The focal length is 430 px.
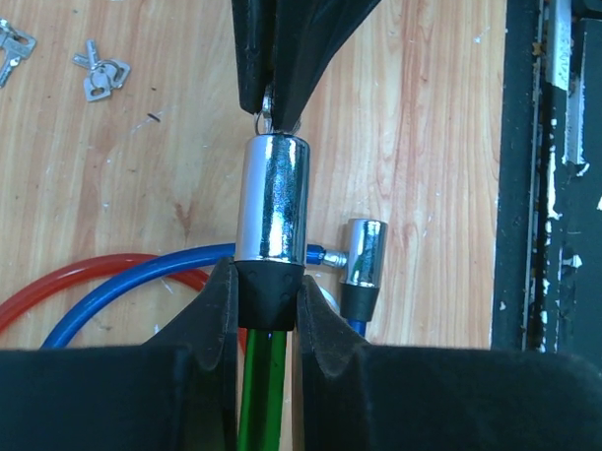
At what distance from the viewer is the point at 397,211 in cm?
28.0

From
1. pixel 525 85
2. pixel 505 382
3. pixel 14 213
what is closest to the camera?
pixel 505 382

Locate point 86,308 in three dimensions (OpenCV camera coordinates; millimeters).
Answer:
(-125, 48, 238)

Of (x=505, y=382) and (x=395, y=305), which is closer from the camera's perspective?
(x=505, y=382)

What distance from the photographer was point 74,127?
0.27 meters

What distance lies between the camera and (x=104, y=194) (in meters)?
0.27

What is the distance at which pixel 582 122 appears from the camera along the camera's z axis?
0.29 metres

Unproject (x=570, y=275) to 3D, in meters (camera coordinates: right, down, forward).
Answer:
(0.174, 0.032, 0.283)

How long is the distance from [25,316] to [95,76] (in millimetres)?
162

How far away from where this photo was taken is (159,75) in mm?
280

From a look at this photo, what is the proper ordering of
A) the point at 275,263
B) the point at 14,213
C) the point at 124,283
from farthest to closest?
1. the point at 14,213
2. the point at 124,283
3. the point at 275,263

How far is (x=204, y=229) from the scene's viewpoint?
271 mm

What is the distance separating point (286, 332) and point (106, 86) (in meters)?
0.23

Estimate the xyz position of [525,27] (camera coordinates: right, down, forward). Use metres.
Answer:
(0.159, -0.141, 0.309)

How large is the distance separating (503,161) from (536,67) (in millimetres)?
74

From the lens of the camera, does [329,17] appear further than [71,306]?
No

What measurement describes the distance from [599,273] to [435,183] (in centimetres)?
11.9

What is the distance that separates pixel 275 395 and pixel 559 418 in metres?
0.09

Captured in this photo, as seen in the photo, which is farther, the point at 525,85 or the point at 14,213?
the point at 525,85

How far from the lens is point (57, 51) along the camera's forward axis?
10.93 inches

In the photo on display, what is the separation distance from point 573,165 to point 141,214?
0.940 ft

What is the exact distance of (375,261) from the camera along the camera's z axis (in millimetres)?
254

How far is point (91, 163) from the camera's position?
0.27 meters
